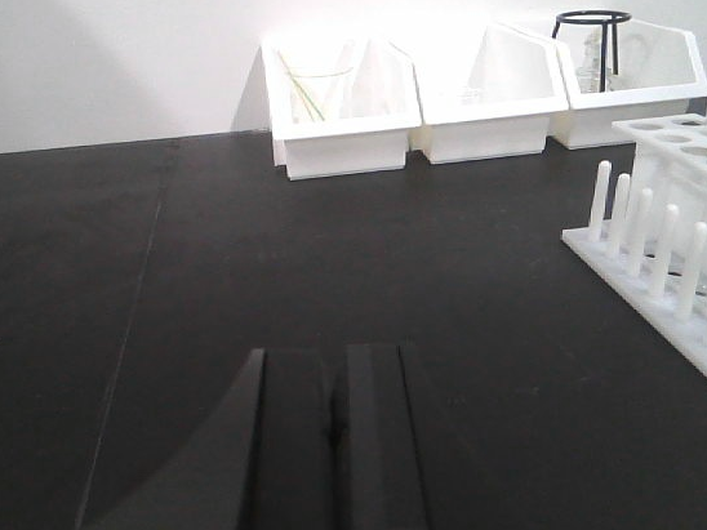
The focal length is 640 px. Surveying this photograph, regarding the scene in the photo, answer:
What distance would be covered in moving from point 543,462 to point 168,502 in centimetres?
30.2

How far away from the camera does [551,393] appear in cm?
38.4

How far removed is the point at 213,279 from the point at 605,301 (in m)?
0.297

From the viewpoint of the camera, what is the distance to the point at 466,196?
2.072 ft

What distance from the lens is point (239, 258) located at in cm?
54.3

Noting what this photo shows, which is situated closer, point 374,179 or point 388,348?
point 388,348

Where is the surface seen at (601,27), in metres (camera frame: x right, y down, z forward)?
(0.287, -0.276, 0.741)

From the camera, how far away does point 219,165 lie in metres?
0.748

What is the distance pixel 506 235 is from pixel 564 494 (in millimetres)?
275

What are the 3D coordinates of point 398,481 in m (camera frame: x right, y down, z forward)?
(0.005, 0.027, 0.080)

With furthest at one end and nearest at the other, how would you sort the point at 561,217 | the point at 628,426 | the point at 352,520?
1. the point at 561,217
2. the point at 628,426
3. the point at 352,520

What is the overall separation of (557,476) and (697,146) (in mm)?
257

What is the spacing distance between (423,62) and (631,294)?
0.506m

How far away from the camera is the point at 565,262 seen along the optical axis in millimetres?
514

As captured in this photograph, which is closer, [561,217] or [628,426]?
[628,426]

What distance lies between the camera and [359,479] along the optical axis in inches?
3.18

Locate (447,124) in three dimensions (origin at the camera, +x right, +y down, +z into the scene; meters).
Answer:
(0.099, -0.149, 0.672)

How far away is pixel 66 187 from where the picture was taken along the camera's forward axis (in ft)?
2.323

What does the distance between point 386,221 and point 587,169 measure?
0.782 feet

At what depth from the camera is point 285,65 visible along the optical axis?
0.816 metres

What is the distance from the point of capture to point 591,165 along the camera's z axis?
683mm

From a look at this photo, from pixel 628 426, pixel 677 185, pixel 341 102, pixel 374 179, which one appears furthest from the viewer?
pixel 341 102
